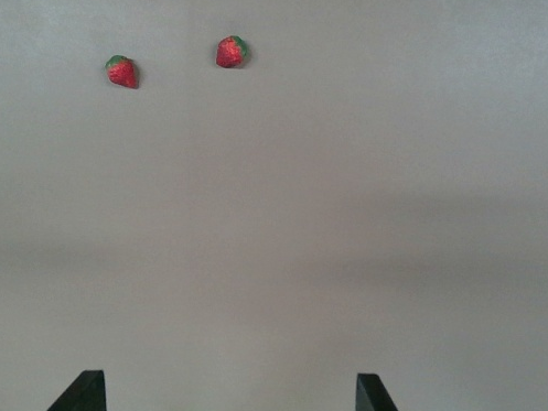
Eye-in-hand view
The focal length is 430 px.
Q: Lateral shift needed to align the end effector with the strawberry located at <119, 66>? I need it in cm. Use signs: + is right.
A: -15.2
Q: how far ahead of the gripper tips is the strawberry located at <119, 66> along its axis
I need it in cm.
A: 35.5
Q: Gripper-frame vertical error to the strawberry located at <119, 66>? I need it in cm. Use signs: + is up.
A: 20.7
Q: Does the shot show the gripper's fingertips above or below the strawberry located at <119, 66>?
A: below
